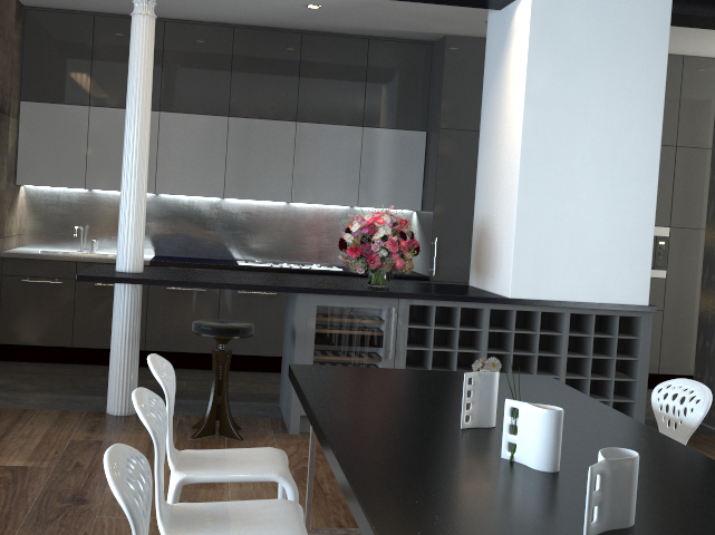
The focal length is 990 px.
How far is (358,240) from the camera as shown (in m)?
6.40

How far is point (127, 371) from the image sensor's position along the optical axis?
6.42m

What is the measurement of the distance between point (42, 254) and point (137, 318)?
6.69 feet

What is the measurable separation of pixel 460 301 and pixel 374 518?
4.10 meters

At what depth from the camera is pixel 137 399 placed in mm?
2923

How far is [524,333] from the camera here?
22.0 feet

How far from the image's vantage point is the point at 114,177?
336 inches

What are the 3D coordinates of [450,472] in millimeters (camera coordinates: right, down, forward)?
(252, 559, 2723)

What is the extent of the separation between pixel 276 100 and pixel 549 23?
3.10 meters

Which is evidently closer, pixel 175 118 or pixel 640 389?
pixel 640 389

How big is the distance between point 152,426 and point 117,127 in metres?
6.11

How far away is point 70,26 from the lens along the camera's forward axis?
8.39m

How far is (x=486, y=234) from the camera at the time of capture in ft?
22.8

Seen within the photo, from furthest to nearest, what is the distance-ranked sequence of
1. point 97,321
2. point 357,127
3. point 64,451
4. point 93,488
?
point 357,127, point 97,321, point 64,451, point 93,488

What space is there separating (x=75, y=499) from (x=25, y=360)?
12.6ft

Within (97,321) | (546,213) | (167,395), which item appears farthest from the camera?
(97,321)

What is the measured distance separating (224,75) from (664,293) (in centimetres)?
436

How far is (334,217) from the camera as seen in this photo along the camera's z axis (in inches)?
363

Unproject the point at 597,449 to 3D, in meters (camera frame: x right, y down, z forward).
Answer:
(0.75, 0.57, 3.12)

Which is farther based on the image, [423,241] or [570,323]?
[423,241]

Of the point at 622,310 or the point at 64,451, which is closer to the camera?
the point at 64,451

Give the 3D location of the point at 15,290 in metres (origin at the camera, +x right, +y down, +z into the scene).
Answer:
(-2.82, 0.19, 8.07)

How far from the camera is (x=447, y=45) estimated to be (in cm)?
847
